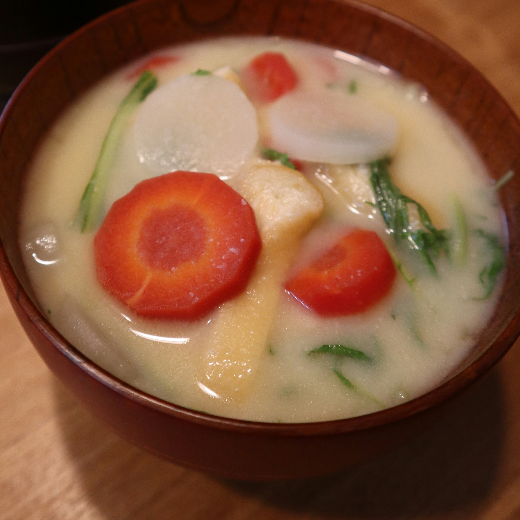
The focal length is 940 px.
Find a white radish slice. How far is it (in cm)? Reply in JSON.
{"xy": [331, 128], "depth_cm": 22.1}
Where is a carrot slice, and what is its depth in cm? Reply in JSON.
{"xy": [178, 246], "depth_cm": 19.5}
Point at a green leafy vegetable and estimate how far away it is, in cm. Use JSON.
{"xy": [107, 155], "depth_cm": 22.3}
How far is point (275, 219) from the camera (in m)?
0.200
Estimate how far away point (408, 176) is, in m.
0.222
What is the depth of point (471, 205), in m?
0.216
